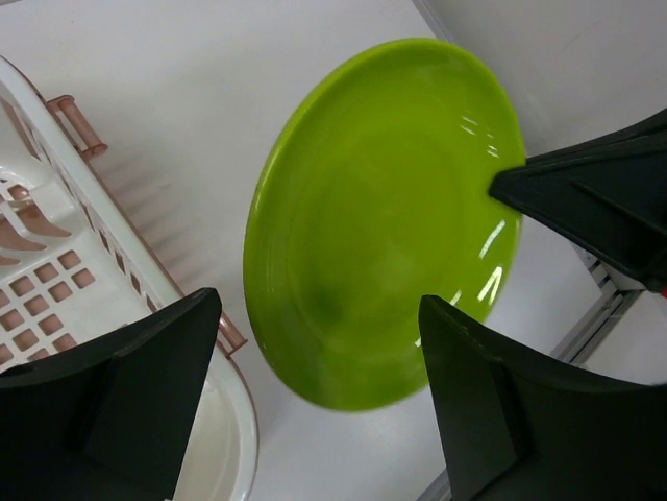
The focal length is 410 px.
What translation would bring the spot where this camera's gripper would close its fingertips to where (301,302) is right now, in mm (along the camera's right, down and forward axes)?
(-6, 2, 7)

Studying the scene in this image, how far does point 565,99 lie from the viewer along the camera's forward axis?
58.6cm

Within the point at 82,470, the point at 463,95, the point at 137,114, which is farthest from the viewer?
the point at 137,114

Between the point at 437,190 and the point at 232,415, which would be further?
the point at 232,415

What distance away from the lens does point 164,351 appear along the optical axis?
0.10 metres

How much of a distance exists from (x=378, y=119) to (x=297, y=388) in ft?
0.34

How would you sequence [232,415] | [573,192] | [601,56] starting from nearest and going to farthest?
[573,192] < [232,415] < [601,56]

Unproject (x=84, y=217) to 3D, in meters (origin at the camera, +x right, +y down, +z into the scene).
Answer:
(-0.219, -0.032, 0.357)

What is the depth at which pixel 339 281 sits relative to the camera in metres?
0.17

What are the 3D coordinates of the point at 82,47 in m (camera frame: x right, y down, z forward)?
(-0.271, -0.223, 0.437)

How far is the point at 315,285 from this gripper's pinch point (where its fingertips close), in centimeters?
1.3

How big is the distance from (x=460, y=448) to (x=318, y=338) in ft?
0.25

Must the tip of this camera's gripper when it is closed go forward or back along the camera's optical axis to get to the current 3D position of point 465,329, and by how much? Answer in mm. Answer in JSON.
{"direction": "back", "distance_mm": 45}

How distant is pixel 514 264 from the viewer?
22.61 inches

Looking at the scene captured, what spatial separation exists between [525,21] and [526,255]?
330 millimetres

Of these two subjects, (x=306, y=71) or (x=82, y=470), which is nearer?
(x=82, y=470)

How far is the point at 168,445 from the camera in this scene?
107 millimetres

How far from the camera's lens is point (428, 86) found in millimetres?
156

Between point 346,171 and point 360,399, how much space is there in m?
0.09

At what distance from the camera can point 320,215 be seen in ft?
0.51

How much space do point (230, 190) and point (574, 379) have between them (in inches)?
17.00

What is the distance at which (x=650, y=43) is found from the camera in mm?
477

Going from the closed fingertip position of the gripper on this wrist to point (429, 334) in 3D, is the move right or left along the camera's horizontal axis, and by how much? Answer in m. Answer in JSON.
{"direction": "right", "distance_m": 0.037}

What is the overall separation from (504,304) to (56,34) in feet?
2.04

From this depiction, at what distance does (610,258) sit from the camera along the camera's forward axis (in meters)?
0.19

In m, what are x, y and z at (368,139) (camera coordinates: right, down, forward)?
(0.014, -0.045, 0.160)

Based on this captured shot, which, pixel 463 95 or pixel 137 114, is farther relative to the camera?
pixel 137 114
